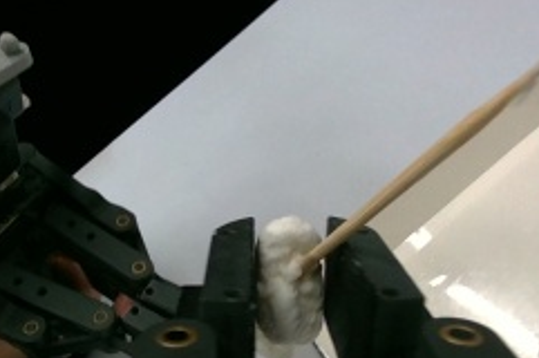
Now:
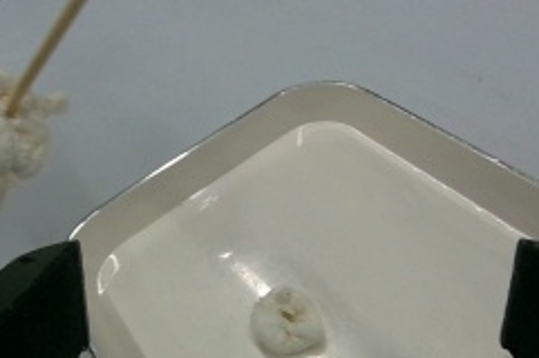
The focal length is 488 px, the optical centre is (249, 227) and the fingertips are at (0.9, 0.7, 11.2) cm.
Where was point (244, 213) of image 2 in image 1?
[494, 235]
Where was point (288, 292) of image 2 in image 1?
out of view
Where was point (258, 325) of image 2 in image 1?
out of view
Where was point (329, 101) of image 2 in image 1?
out of view
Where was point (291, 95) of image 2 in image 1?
[537, 87]
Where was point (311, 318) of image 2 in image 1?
out of view
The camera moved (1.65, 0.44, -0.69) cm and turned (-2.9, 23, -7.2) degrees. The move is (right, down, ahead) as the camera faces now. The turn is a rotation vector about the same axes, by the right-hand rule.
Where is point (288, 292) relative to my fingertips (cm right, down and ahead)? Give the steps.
Match in image 1: out of view, so can't triangulate
Estimated depth ≈ 16.4 cm
Right of the camera = (x - centre x) × depth / focal length = (288 - 249) × 16.4 / 488 = 1.3 cm
Down from the camera = (y - centre y) × depth / focal length = (292 - 227) × 16.4 / 488 = 2.2 cm
From the fingertips = (right, down, depth) - fingertips = (1.3, 2.2, 16.4) - (0.9, 0.7, 11.2) = (0.4, 1.5, 5.2) cm
Would the fingertips close on that exact spot? no
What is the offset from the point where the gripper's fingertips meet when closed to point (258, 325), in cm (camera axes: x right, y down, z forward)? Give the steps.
Match in image 1: out of view, so can't triangulate
Estimated depth ≈ 16.1 cm
Right of the camera = (x - centre x) × depth / focal length = (258 - 249) × 16.1 / 488 = 0.3 cm
Down from the camera = (y - centre y) × depth / focal length = (325 - 227) × 16.1 / 488 = 3.2 cm
From the fingertips = (right, down, depth) - fingertips = (0.3, 3.2, 16.1) - (0.9, 0.7, 11.2) = (-0.6, 2.5, 4.9) cm
Would the fingertips close on that exact spot? no
